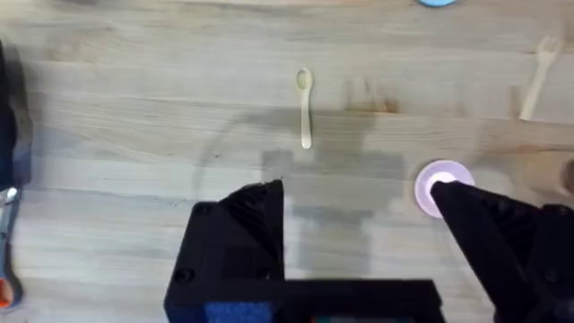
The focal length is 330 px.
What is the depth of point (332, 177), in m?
0.459
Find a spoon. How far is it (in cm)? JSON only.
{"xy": [303, 74], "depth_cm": 45.3}
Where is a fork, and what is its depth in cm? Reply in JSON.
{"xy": [549, 48], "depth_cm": 43.5}
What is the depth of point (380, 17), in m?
0.444
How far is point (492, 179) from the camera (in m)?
0.448
